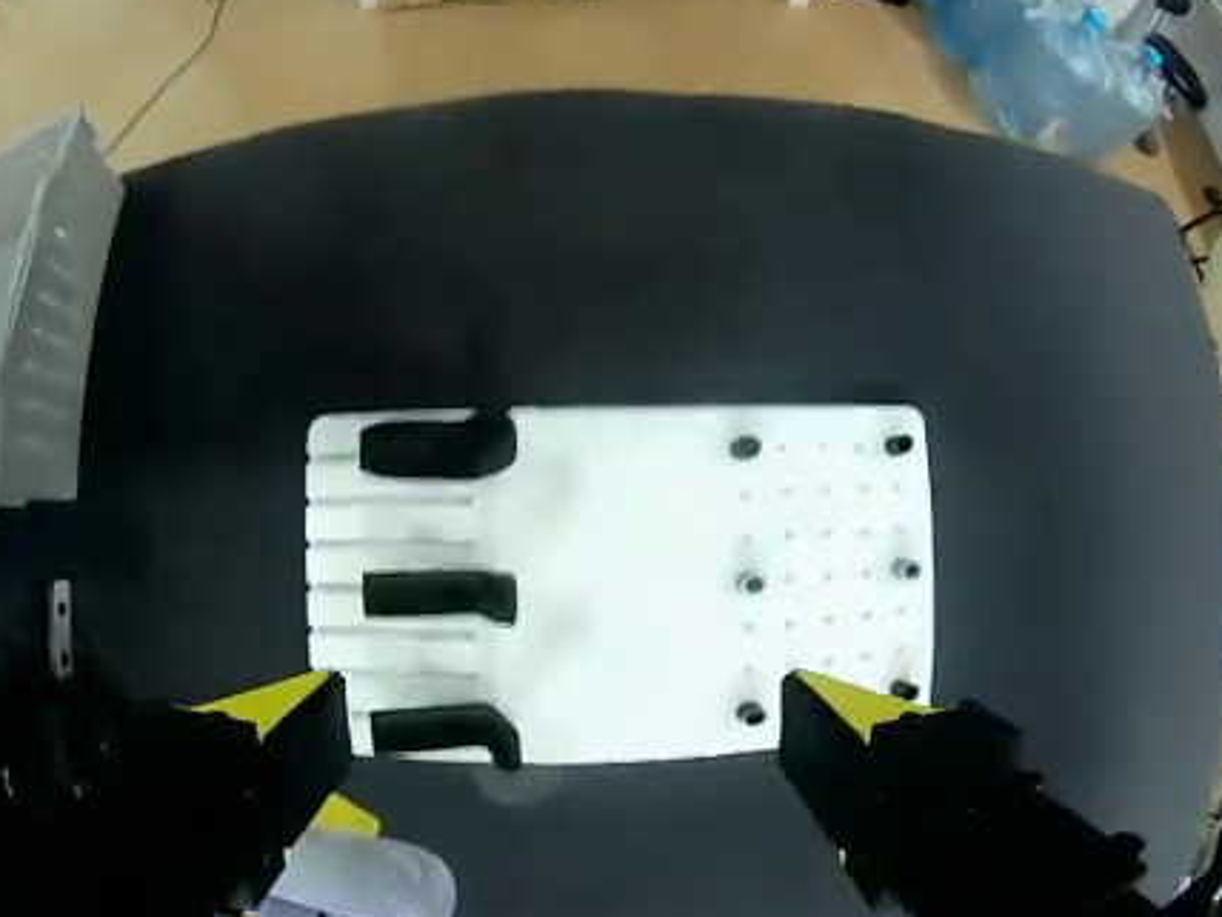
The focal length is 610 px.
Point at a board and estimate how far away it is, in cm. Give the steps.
Position in the image: (626, 521)
Endpoints: (619, 409), (619, 761)
Size in the image = 761 - 409 = 352 px
Real size: about 15.7 cm
Depth = focal length * real size / size in the image = 610 * 15.7 / 352 = 27.2 cm
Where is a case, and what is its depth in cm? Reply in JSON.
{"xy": [364, 901], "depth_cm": 9.1}
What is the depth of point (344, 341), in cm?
27.3
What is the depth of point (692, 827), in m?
0.249
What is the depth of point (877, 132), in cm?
29.6
